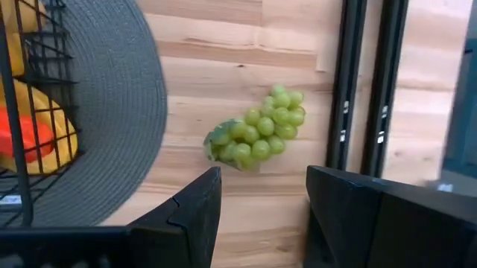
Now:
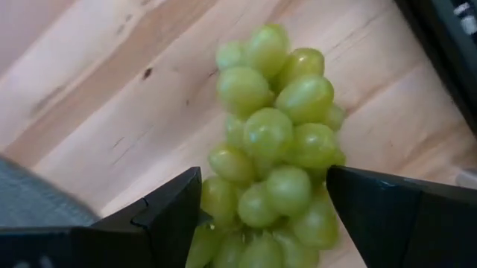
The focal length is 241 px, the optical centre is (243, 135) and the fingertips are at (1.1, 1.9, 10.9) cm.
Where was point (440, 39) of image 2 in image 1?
[333, 137]
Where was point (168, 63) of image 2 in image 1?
[251, 69]
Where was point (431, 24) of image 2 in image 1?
[334, 130]
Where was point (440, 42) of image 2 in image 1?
[332, 138]
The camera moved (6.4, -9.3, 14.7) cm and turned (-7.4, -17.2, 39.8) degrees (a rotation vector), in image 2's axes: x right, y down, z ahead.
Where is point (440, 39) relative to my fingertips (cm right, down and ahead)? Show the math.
Same point in image 1: (333, 137)
Lens distortion: small
Without the rotation = (333, 137) rotated by (7.4, 17.2, -39.8) degrees = (390, 8)
Parallax in x = 390 - 440 = -50 px
Pixels from centre = 390 - 243 = 147 px
Depth = (focal length × move right - pixels from centre × move ahead) / parallax = (241 × 6.4 - 147 × 14.7) / (-50) = (1542.4 - 2160.9) / (-50) = -618.5 / (-50) = 12.4 cm
Right of the camera ≈ 10.3 cm
Down from the camera ≈ -5.0 cm
Offset = (right, down, depth) - fingertips = (10.3, -5.0, 12.4) - (1.1, 1.9, 10.9) = (9.2, -6.9, 1.5) cm
Between the fingers? no
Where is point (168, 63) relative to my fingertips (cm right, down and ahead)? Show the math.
Same point in image 1: (251, 69)
Lens distortion: small
Without the rotation = (251, 69) rotated by (7.4, 17.2, -39.8) degrees = (263, 20)
Parallax in x = 263 - 168 = 95 px
Pixels from centre = 263 - 243 = 20 px
Depth = (focal length × move right - pixels from centre × move ahead) / parallax = (241 × 6.4 - 20 × 14.7) / 95 = (1542.4 - 294) / 95 = 1248.4 / 95 = 13.1 cm
Right of the camera = (x - centre x) × depth / focal length = (168 - 243) × 13.1 / 241 = -4.1 cm
Down from the camera = (y - centre y) × depth / focal length = (63 - 135) × 13.1 / 241 = -3.9 cm
Offset = (right, down, depth) - fingertips = (-4.1, -3.9, 13.1) - (1.1, 1.9, 10.9) = (-5.2, -5.8, 2.2) cm
Between the fingers? no
